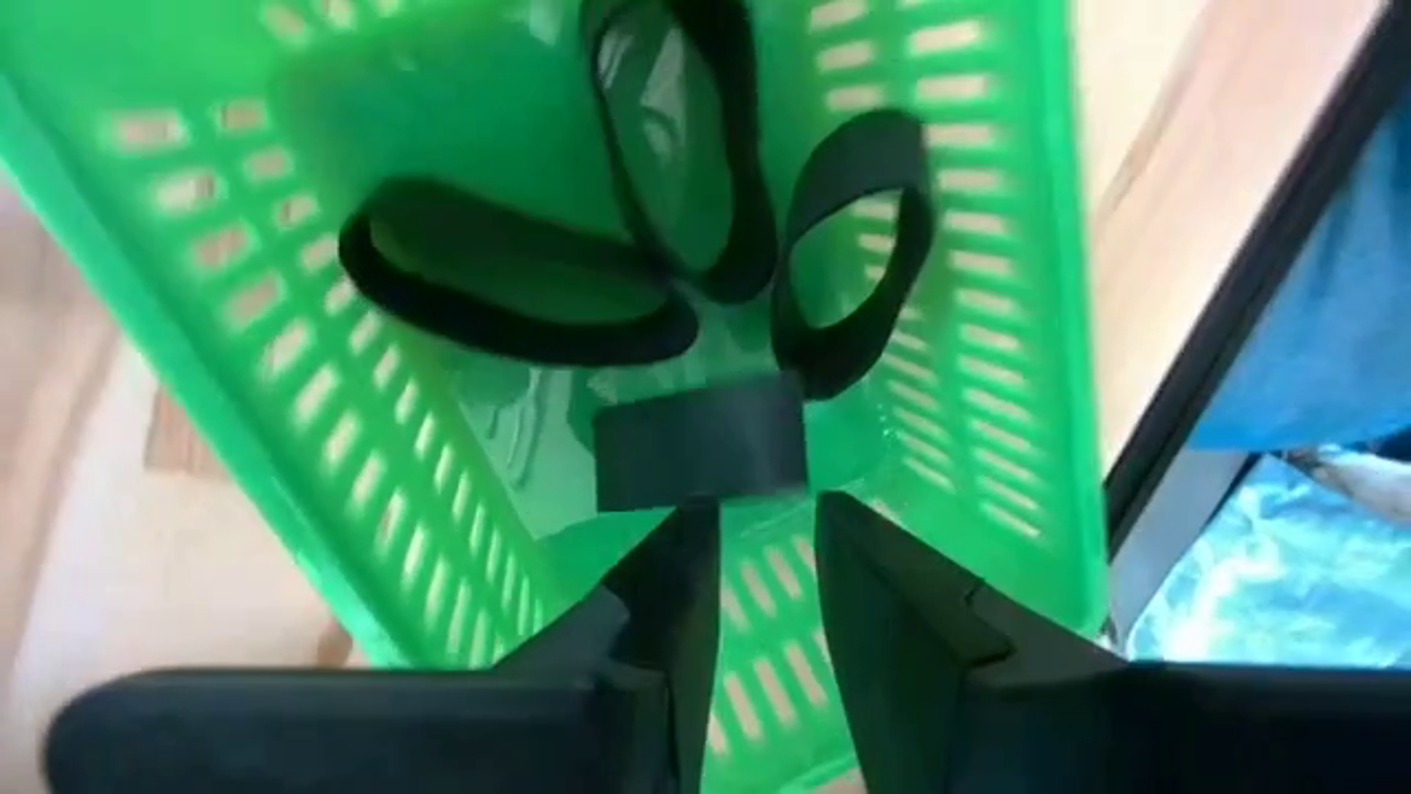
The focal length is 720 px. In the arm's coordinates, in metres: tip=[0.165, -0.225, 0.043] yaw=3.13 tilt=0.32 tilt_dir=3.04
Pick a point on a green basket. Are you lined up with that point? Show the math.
Green basket: pixel (188, 124)
Going straight down, the gripper lands at: (760, 506)
Offset right in the picture ≈ -0.071 m
Offset up in the picture ≈ 0.058 m
Picture right, in the arm's axes = (cos(yaw), sin(yaw)) = (cos(3.13), sin(3.13)) = (-1.000, 0.012)
Picture up, in the arm's axes = (-sin(yaw), cos(yaw)) = (-0.012, -1.000)
Move = offset right · picture right + offset up · picture up = -0.071 · (-1.000, 0.012) + 0.058 · (-0.012, -1.000) = (0.070, -0.059) m
New position = tip + move = (0.165, -0.225) + (0.070, -0.059) = (0.235, -0.284) m
Length of the move = √(0.070² + (-0.059)²) = 0.092 m
Lined up (within 0.02 m)? 0.092 ≥ 0.02, so no
